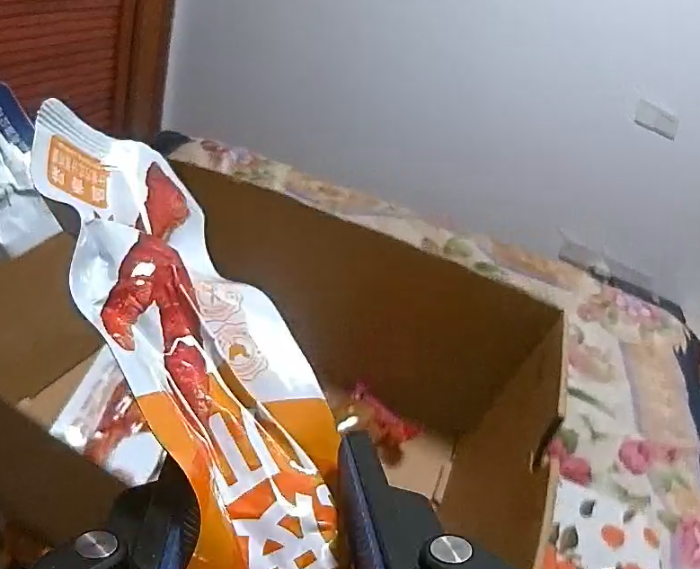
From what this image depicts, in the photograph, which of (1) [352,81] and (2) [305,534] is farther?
(1) [352,81]

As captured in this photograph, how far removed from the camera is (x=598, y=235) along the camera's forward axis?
1.993m

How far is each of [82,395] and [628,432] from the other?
905 mm

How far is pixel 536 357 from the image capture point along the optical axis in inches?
12.74

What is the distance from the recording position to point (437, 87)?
1.944 metres

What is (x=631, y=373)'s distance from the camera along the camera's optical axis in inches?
41.40

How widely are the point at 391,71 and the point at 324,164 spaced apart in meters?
0.481

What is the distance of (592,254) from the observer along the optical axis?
2.033 meters

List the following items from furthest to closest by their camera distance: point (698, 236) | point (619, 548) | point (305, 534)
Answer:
point (698, 236), point (619, 548), point (305, 534)

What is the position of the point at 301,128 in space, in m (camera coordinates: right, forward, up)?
(-0.187, 2.181, 0.635)

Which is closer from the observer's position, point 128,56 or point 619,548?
point 619,548

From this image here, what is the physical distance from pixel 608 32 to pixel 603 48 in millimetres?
61

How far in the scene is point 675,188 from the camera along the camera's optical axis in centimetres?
180.8

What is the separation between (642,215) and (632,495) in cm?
145.8

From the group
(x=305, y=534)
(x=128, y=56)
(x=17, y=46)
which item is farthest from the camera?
(x=128, y=56)

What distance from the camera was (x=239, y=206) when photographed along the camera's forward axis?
1.238 ft

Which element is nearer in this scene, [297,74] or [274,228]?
[274,228]

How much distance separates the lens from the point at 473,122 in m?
1.964

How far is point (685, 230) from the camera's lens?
1.856 metres

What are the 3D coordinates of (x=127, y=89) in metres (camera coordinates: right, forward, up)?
(-0.534, 1.221, 0.487)

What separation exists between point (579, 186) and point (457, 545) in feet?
6.836

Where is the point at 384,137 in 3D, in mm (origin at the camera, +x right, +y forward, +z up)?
(141, 2099, 566)

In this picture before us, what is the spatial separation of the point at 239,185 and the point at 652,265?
6.714 ft
